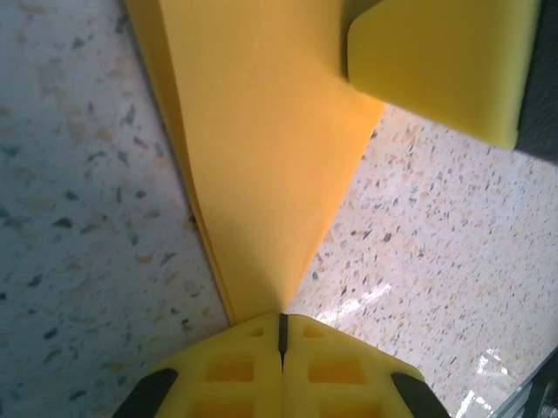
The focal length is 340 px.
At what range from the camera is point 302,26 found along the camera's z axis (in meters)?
0.071

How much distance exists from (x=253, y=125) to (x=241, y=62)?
0.012 meters

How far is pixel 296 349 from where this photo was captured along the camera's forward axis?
70 mm

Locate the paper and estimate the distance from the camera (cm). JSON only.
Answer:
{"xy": [261, 157], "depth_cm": 7.4}

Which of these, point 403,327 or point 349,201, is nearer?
point 349,201

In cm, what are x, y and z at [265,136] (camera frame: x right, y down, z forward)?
(-0.3, -1.6, 7.3)

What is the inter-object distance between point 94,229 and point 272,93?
4.4cm

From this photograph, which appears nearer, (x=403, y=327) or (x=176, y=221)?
(x=176, y=221)

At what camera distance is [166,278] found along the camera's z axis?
0.235ft

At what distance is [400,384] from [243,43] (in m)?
0.068

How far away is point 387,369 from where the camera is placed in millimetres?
63

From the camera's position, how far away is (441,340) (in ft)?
0.526

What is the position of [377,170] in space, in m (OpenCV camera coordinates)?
(0.029, -0.011, 0.100)

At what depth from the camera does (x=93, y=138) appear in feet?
0.187

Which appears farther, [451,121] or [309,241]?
[309,241]

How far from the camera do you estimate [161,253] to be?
0.070 m

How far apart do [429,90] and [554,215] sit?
19.7 centimetres

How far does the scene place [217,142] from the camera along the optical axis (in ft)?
0.221
